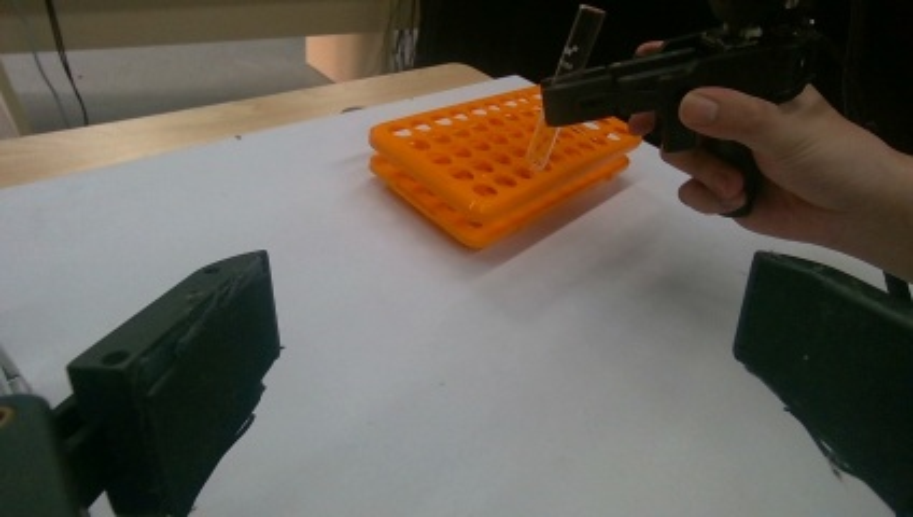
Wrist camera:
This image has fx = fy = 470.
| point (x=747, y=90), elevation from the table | 0.153 m |
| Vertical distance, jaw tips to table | 0.144 m |
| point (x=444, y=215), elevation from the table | 0.020 m |
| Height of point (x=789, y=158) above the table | 0.128 m |
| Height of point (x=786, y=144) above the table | 0.135 m |
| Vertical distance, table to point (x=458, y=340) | 0.000 m |
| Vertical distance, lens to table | 0.216 m |
